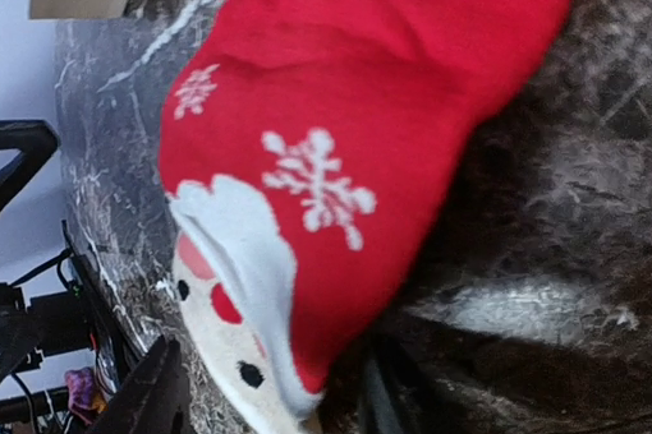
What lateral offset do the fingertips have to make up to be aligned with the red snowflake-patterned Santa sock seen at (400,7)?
1.8 centimetres to the right

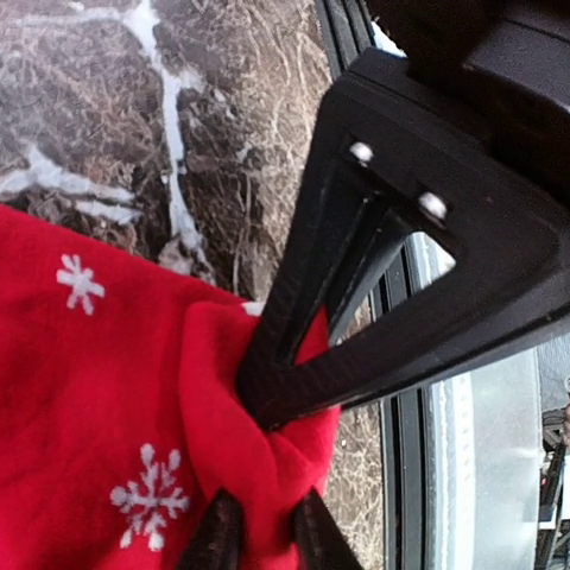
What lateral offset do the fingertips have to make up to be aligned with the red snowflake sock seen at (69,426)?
3.9 centimetres to the left

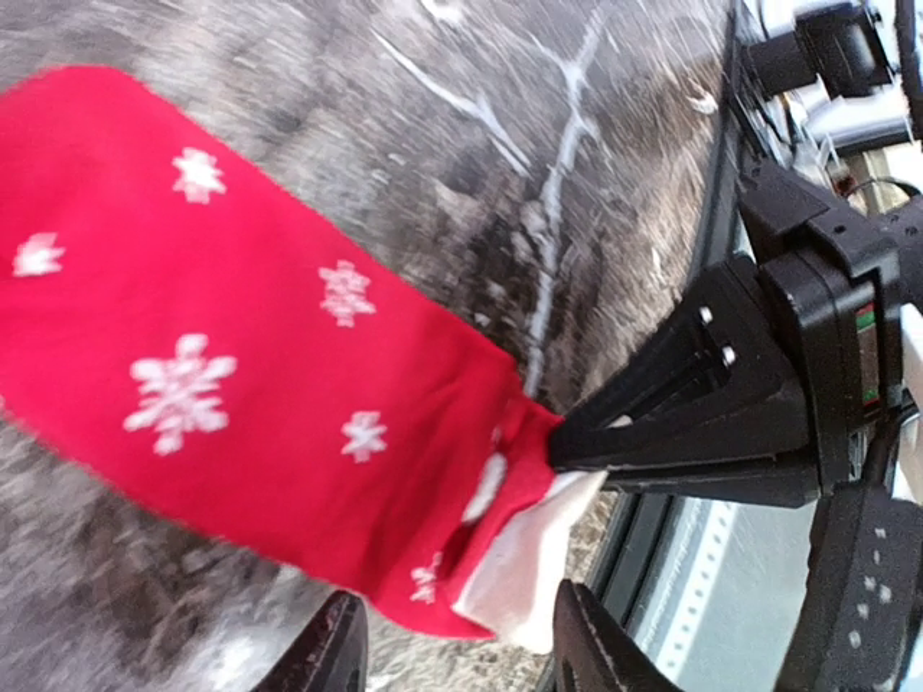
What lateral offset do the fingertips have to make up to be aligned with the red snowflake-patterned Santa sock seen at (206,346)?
5.4 centimetres to the left

